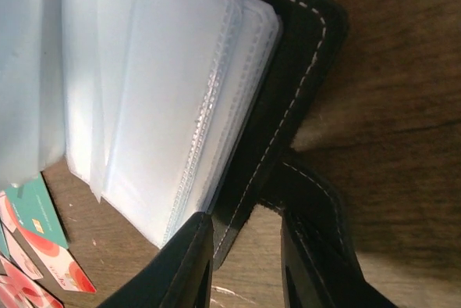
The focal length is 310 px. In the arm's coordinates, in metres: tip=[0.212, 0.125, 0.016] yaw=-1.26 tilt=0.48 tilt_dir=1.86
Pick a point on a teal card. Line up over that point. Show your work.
Teal card: at (30, 200)
Where the gripper would land: (248, 228)
Offset right in the picture ≈ -0.155 m
Offset up in the picture ≈ -0.052 m (measured in the arm's xy plane; from this camera angle, the point appears above the landing spot)
Picture right, in the arm's axes = (cos(yaw), sin(yaw)) = (cos(-1.26), sin(-1.26)) = (0.306, -0.952)
Picture up, in the arm's axes = (-sin(yaw), cos(yaw)) = (0.952, 0.306)
Move = offset right × picture right + offset up × picture up = -0.155 × (0.306, -0.952) + (-0.052) × (0.952, 0.306) = (-0.097, 0.132) m
New position = tip + move = (0.212, 0.125) + (-0.097, 0.132) = (0.115, 0.257) m
Distance to move = √((-0.097)² + 0.132²) = 0.164 m
Lined up before moving (within 0.02 m)? 0.164 ≥ 0.02, so no
